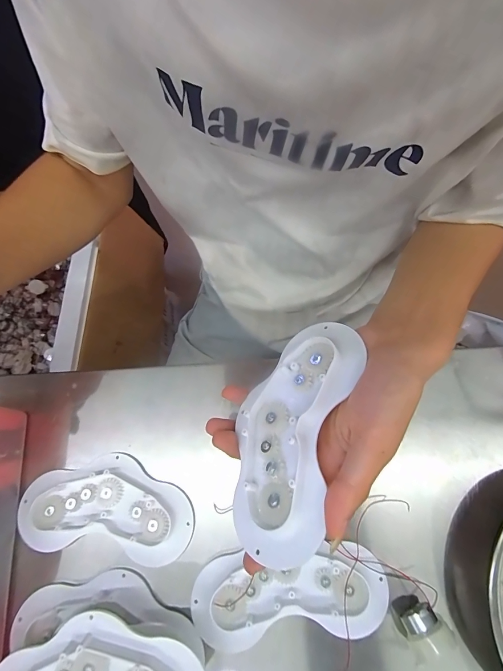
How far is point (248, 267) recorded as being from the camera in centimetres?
42.5

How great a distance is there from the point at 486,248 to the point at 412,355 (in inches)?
6.40

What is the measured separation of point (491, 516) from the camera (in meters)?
0.281

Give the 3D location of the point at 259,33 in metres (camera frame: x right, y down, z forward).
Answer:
(0.004, -0.167, 0.179)

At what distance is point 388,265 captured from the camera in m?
0.401

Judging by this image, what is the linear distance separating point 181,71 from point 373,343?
0.223 m

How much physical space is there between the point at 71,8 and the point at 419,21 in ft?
0.659

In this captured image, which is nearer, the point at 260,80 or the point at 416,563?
the point at 260,80

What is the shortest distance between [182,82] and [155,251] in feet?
1.668

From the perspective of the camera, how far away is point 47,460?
0.307 meters

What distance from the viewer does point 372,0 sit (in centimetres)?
15.4

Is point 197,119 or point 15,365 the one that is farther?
point 15,365

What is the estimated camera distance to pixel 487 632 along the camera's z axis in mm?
258

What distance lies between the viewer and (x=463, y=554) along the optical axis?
0.288 meters

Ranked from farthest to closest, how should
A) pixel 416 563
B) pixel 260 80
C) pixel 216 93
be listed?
1. pixel 416 563
2. pixel 216 93
3. pixel 260 80

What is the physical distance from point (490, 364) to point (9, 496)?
0.462 metres

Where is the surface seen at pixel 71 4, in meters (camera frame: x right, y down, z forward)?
(-0.108, -0.199, 0.195)

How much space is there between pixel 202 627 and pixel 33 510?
0.169m

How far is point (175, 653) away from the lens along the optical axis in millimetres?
221

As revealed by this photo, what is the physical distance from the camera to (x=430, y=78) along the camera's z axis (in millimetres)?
185

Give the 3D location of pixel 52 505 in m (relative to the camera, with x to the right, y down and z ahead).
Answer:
(-0.173, 0.148, 0.282)

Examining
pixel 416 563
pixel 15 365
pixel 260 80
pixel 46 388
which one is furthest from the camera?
pixel 15 365
